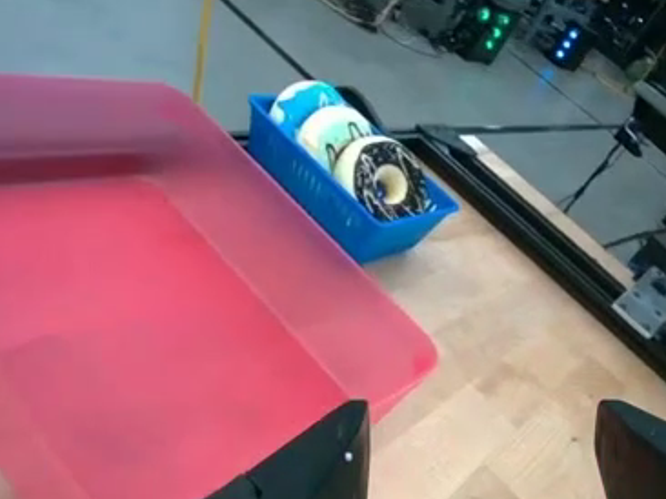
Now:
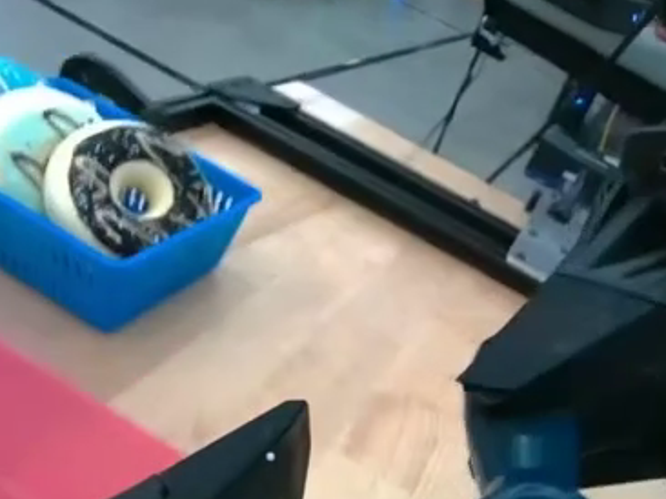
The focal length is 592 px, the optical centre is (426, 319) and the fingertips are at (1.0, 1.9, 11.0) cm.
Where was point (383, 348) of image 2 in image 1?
[511, 336]
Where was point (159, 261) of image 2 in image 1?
[390, 232]
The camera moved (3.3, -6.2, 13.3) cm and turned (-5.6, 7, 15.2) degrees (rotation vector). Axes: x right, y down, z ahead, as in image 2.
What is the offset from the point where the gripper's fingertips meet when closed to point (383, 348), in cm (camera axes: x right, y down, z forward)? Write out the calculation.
Match in image 1: (511, 336)
Lens distortion: small
Without the rotation = (511, 336) rotated by (5.6, -7, -15.2) degrees = (433, 266)
Disparity in y = 266 − 348 = -82 px
Pixels from centre = 266 − 319 = -53 px
Depth = (focal length × move down − pixels from centre × move ahead) ÷ disparity = (592 × (-6.2) − (-53) × 13.3) ÷ (-82) = (-3670.4 − (-704.9)) ÷ (-82) = -2965.5 ÷ (-82) = 36.2 cm
Right of the camera = (x − centre x) × depth ÷ focal length = (383 − 426) × 36.2 ÷ 592 = -2.6 cm
Down from the camera = (y − centre y) × depth ÷ focal length = (348 − 319) × 36.2 ÷ 592 = 1.8 cm
Offset = (right, down, depth) − fingertips = (-2.6, 1.8, 36.2) − (1.0, 1.9, 11.0) = (-3.6, -0.1, 25.2) cm
Between the fingers? no
